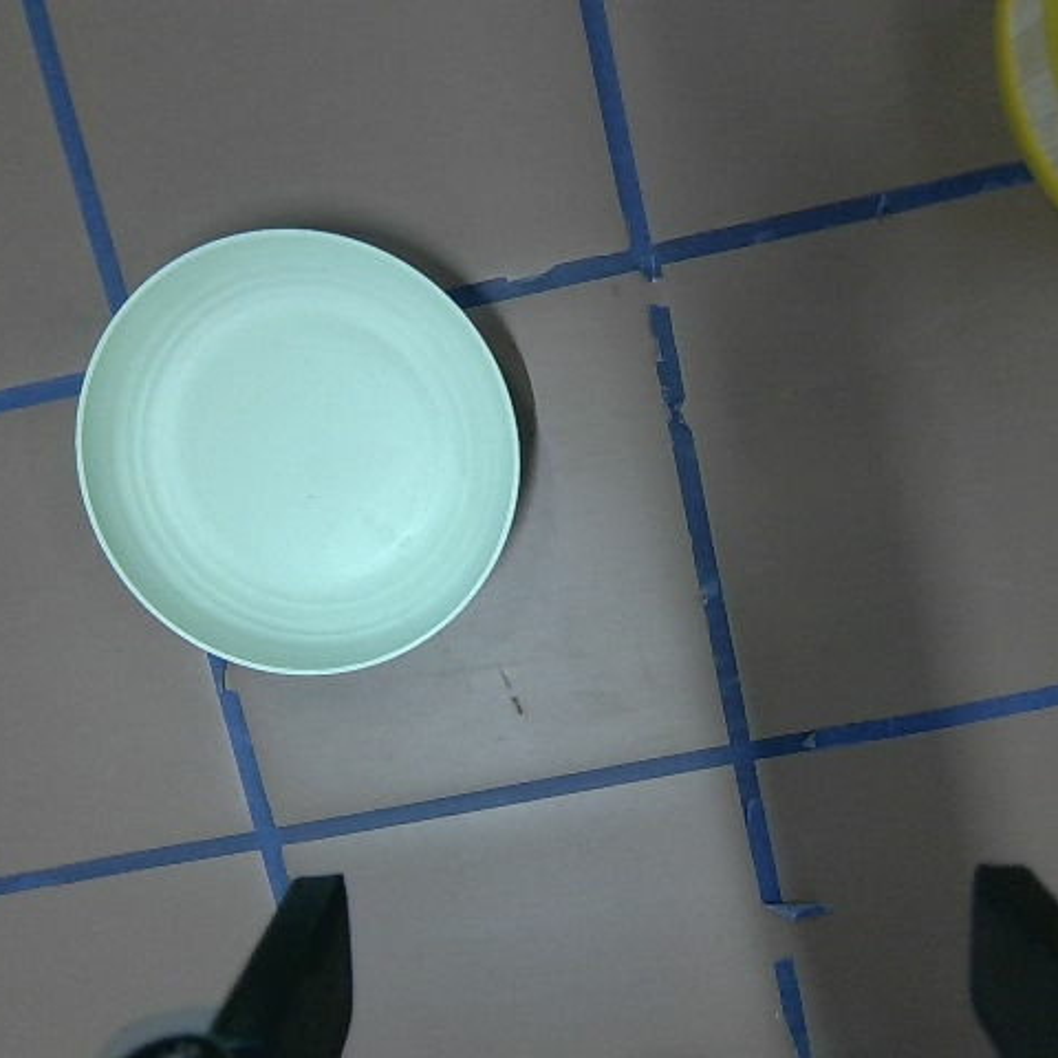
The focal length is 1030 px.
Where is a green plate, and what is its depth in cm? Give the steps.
Location: (296, 439)
Edge pixels: (137, 292), (457, 611)
Apparent size = √((457 − 137)² + (611 − 292)²) = 452 px
Actual size ≈ 19.9 cm
Distance from the camera = focal length × actual size / apparent size = 1030 × 19.9 / 452 = 45.3 cm
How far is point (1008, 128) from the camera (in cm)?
43.7
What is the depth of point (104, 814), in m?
0.532
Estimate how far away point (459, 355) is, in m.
0.460
